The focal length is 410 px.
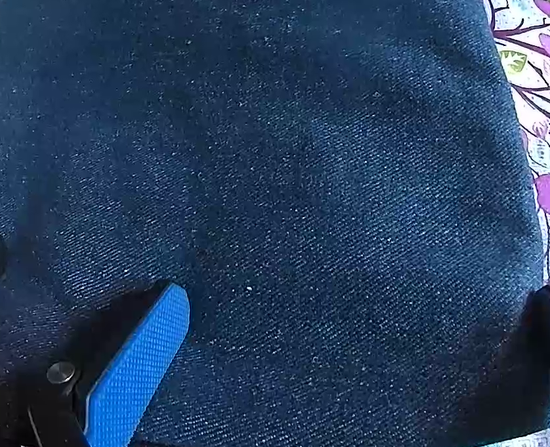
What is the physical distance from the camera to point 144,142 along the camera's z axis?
0.144 meters

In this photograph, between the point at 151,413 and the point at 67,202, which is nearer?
the point at 151,413

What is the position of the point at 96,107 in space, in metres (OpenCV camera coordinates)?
(-0.076, -0.045, 0.152)

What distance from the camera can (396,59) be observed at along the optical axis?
0.446ft

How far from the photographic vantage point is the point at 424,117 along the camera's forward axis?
0.128m

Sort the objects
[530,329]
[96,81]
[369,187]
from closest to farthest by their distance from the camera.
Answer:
[530,329] < [369,187] < [96,81]

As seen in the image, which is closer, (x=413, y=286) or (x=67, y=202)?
(x=413, y=286)

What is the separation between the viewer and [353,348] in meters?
0.109

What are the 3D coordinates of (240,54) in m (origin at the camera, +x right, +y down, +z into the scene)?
(-0.015, -0.065, 0.148)

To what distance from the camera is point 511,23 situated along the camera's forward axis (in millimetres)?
187

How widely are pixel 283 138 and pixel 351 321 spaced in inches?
2.50

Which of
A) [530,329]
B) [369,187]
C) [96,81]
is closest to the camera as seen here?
[530,329]

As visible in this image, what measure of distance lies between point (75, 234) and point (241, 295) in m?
0.067

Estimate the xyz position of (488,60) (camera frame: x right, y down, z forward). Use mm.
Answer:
(79, -61, 128)

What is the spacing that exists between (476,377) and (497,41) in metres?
0.179

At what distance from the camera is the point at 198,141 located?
14.0 centimetres

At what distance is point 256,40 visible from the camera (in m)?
0.148

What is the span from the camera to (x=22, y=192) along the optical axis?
0.469ft

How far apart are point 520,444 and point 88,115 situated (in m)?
0.204

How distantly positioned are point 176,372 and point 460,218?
0.098 metres

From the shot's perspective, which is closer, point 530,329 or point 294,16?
point 530,329

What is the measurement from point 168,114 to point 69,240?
0.197 ft

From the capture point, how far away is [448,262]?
11.2 cm
